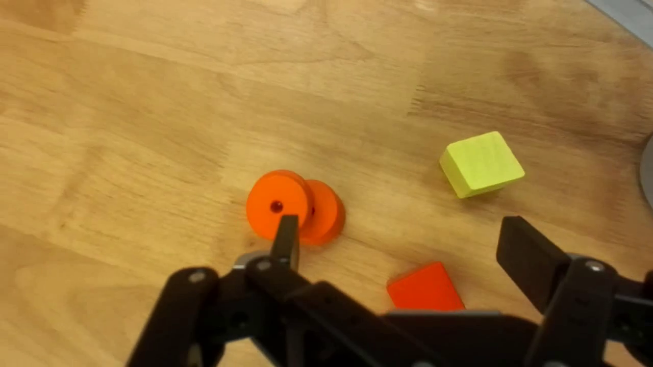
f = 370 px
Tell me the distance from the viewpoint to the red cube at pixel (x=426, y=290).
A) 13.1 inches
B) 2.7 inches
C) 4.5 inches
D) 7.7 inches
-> D
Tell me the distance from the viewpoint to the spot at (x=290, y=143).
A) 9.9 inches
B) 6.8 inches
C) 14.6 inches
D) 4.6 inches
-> A
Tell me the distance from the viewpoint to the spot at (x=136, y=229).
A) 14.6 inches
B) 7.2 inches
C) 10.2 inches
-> C
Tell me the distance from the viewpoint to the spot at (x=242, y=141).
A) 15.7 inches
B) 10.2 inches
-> B
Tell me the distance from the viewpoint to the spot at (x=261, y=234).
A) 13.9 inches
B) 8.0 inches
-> B
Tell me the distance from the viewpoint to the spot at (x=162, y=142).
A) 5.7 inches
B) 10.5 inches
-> B
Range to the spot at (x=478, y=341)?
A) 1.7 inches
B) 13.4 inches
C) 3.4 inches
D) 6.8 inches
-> C
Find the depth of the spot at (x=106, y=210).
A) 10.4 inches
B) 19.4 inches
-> A
